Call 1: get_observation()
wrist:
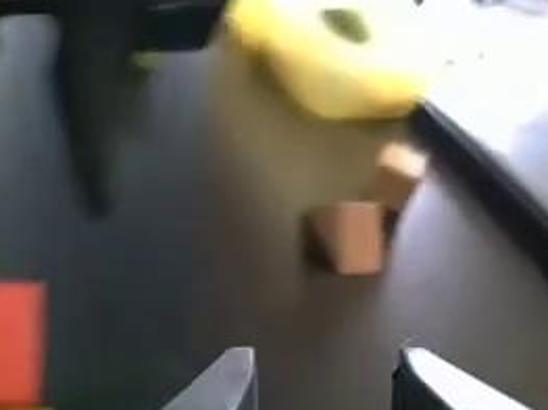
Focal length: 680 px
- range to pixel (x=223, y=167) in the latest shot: 444 mm
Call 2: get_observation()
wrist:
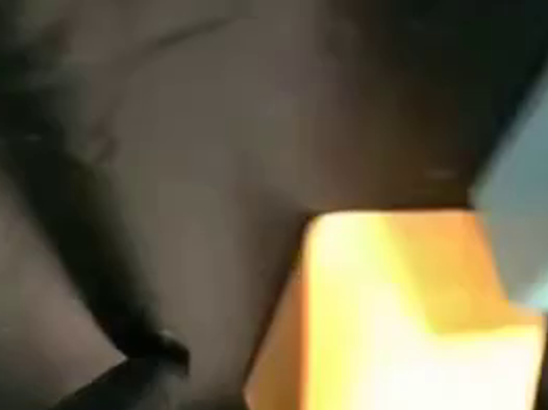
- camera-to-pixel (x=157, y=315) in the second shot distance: 91 mm
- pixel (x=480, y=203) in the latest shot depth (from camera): 73 mm
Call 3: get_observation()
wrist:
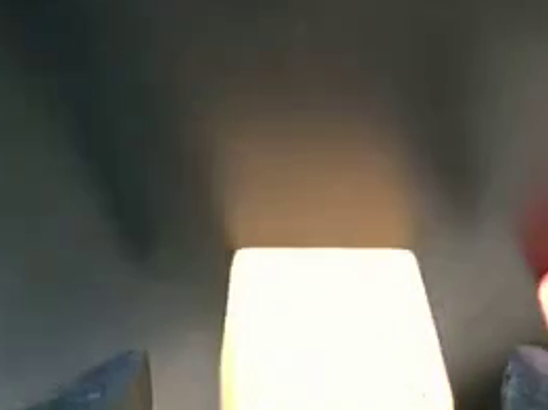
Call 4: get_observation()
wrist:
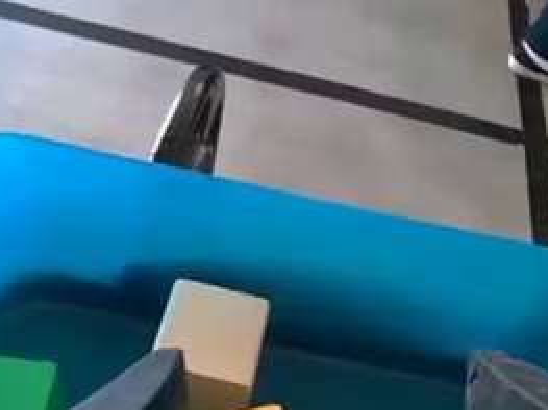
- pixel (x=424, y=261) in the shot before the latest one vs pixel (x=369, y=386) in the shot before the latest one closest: pixel (x=369, y=386) in the shot before the latest one
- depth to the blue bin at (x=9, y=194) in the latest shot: 192 mm
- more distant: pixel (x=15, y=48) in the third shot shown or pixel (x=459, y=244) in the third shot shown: pixel (x=459, y=244) in the third shot shown
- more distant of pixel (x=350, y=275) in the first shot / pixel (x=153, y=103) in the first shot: pixel (x=153, y=103) in the first shot
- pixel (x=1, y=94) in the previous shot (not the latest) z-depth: 88 mm
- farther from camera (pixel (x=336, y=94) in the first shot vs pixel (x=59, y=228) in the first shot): pixel (x=336, y=94) in the first shot
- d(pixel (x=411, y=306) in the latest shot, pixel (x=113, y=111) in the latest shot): 1442 mm
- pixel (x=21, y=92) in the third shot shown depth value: 89 mm
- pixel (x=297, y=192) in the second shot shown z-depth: 72 mm
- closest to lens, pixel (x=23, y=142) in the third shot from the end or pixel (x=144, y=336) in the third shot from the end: pixel (x=23, y=142) in the third shot from the end
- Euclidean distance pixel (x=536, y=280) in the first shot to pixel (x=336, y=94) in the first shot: 199 mm
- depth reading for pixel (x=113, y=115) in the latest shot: 1565 mm
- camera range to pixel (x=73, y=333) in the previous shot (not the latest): 133 mm
